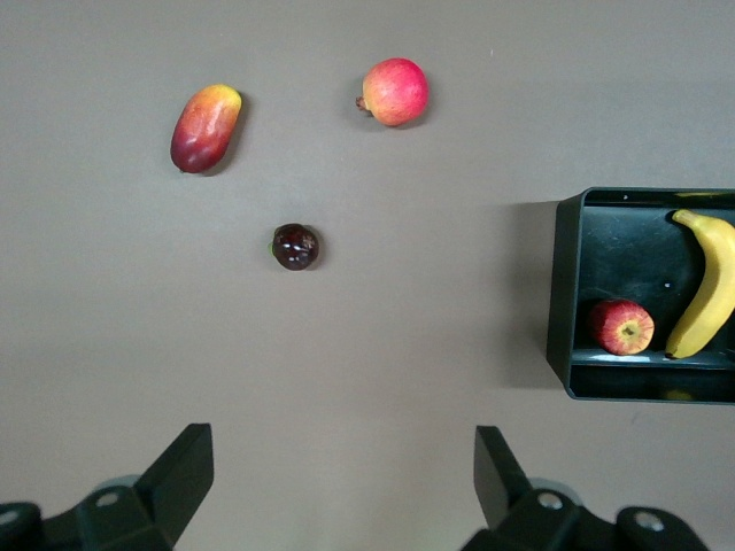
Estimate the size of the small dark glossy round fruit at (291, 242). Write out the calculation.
Actual size ≈ 6.2 cm
Edges: (277, 229), (312, 263)
Apparent size = √((312 - 277)² + (263 - 229)²) = 49 px
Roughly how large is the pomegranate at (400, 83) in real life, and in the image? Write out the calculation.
Actual size ≈ 7.6 cm
Edges: (378, 119), (414, 62)
Apparent size = √((414 - 378)² + (119 - 62)²) = 67 px
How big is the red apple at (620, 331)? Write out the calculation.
Actual size ≈ 6.9 cm
Edges: (620, 299), (620, 355)
Apparent size = 355 - 299 = 56 px
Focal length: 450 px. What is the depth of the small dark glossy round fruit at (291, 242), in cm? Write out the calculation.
Distance = focal length · actual size / apparent size = 450 · 6.2 / 49 = 56.9 cm
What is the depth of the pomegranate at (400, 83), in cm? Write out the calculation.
Distance = focal length · actual size / apparent size = 450 · 7.6 / 67 = 51.0 cm
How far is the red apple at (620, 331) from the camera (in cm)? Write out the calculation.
Distance = focal length · actual size / apparent size = 450 · 6.9 / 56 = 55.4 cm
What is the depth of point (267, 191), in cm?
60.3
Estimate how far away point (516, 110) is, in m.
0.57
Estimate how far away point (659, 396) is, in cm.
50.4
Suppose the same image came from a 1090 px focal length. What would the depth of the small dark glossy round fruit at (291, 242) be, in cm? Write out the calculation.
Distance = focal length · actual size / apparent size = 1090 · 6.2 / 49 = 137.9 cm
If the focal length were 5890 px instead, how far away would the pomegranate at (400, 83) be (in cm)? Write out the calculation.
Distance = focal length · actual size / apparent size = 5890 · 7.6 / 67 = 668.1 cm
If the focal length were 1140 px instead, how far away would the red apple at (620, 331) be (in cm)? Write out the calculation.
Distance = focal length · actual size / apparent size = 1140 · 6.9 / 56 = 140.5 cm
